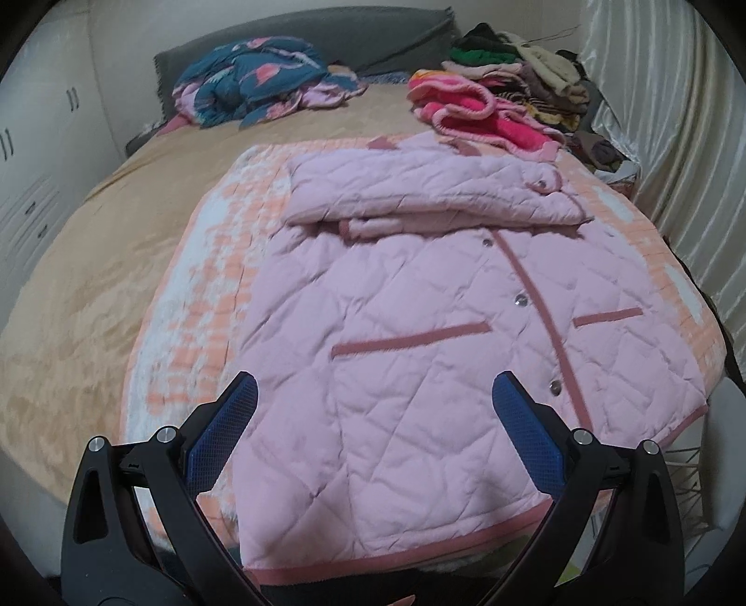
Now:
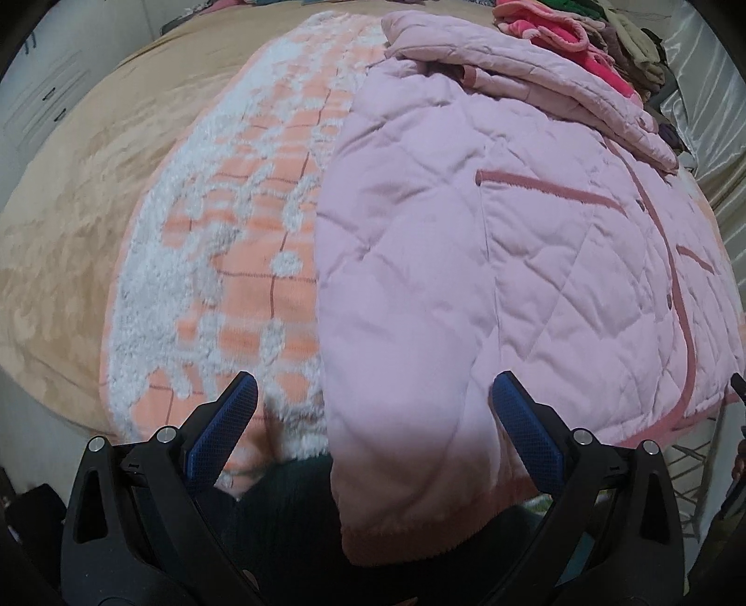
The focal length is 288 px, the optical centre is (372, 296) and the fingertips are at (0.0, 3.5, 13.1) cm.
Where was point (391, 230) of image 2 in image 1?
[269, 412]
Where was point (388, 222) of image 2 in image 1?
[268, 406]
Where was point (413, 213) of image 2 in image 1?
[283, 396]
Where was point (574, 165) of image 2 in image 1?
[434, 298]
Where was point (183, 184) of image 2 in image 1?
[153, 369]
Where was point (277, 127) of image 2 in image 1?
[208, 313]
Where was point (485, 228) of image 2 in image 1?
[334, 396]
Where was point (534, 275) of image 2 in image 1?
[369, 426]
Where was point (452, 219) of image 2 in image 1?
[309, 394]
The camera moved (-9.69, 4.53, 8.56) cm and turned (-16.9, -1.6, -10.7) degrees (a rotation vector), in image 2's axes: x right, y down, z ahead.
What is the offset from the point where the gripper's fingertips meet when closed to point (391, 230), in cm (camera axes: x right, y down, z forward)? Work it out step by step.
In image 1: (269, 412)
Lens distortion: too large to triangulate
Estimated depth ≈ 14.0 cm
Right of the camera = (x − centre x) × depth ÷ focal length = (391 − 372) × 14.0 ÷ 288 = 0.9 cm
Down from the camera = (y − centre y) × depth ÷ focal length = (230 − 296) × 14.0 ÷ 288 = -3.2 cm
From the fingertips = (right, down, depth) − fingertips = (0.9, -3.2, 14.0) − (0.0, 3.5, 13.1) = (0.9, -6.7, 0.9) cm
Between the fingers? no
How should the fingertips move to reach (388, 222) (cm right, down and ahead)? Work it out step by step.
In image 1: (268, 406)
Lens distortion: too large to triangulate
Estimated depth ≈ 14.2 cm
Right of the camera = (x − centre x) × depth ÷ focal length = (388 − 372) × 14.2 ÷ 288 = 0.8 cm
Down from the camera = (y − centre y) × depth ÷ focal length = (222 − 296) × 14.2 ÷ 288 = -3.6 cm
From the fingertips = (right, down, depth) − fingertips = (0.8, -3.6, 14.2) − (0.0, 3.5, 13.1) = (0.8, -7.1, 1.1) cm
Between the fingers? no
